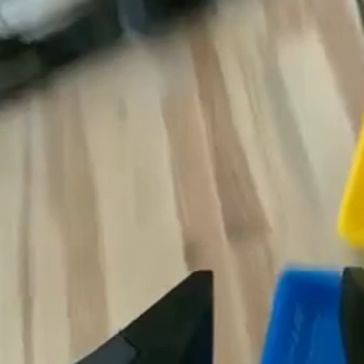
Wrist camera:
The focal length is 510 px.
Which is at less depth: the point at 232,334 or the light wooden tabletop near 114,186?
The point at 232,334
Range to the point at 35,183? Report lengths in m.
0.582m
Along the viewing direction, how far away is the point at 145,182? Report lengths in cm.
49.9cm
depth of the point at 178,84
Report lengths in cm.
52.6cm
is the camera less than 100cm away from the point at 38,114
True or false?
True
